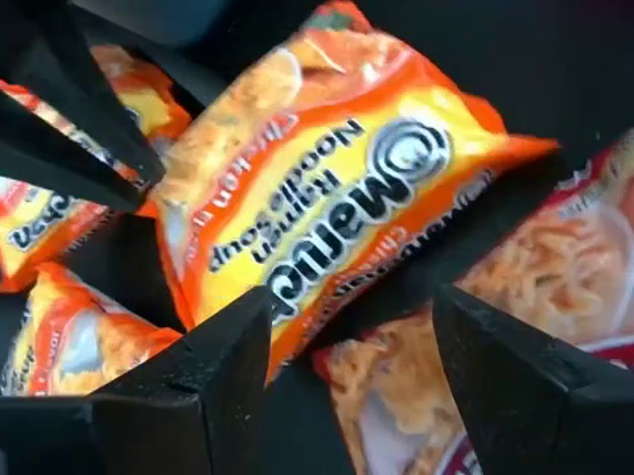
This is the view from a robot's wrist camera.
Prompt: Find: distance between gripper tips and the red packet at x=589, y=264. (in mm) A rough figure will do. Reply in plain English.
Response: 53 mm.

